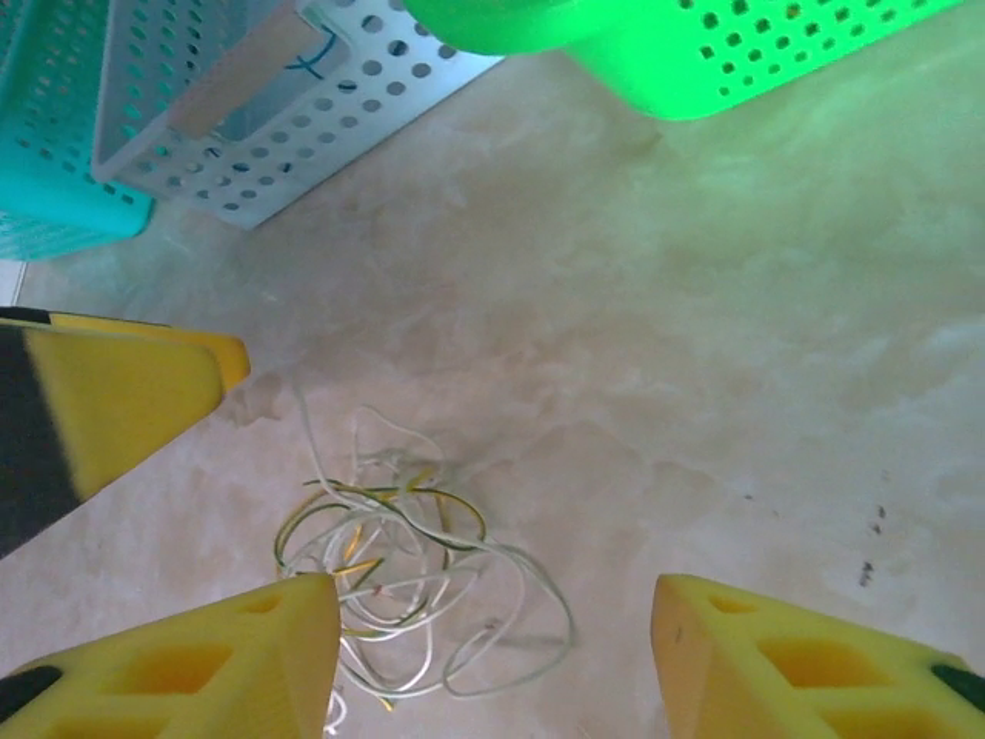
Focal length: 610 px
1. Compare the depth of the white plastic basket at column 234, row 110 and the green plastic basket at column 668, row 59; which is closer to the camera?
The green plastic basket.
